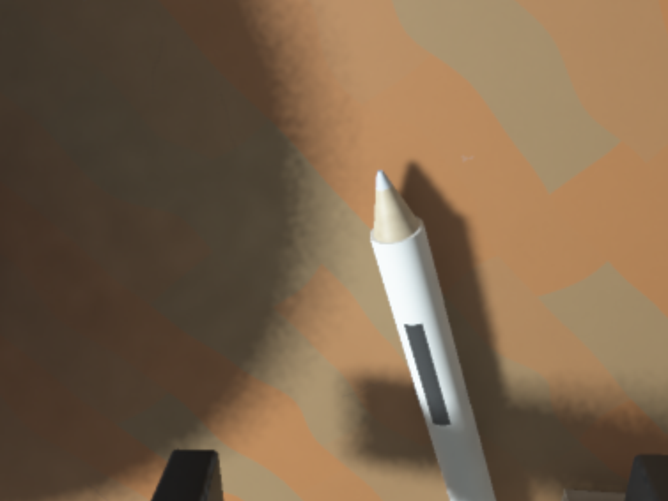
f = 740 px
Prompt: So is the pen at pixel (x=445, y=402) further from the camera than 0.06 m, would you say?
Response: Yes

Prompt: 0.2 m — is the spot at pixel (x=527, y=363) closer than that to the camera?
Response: Yes

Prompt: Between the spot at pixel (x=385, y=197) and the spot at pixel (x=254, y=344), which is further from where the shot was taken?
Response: The spot at pixel (x=254, y=344)

